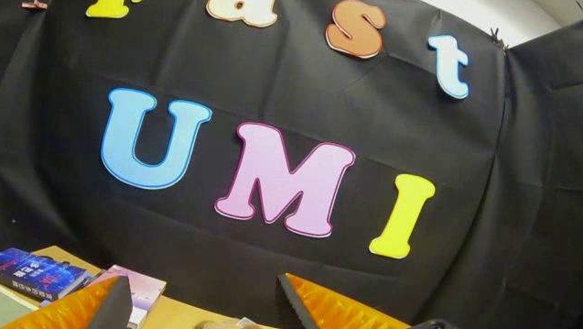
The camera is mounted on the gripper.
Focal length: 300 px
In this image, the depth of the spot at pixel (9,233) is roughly 76.5 cm.
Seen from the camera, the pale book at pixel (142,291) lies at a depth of 60.3 cm.
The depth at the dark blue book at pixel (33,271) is 48.9 cm.
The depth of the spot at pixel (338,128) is 91.4 cm.
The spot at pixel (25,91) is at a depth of 80.6 cm.
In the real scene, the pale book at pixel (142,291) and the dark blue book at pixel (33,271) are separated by 29.2 cm, point to point.
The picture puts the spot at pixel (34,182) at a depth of 82.7 cm.
